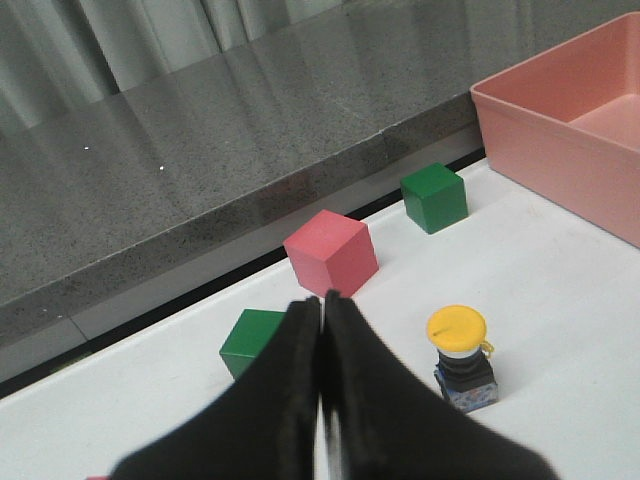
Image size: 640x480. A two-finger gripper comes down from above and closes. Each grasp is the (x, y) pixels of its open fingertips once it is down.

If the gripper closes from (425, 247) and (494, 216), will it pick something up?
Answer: No

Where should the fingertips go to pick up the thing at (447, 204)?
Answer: [[401, 217], [467, 189]]

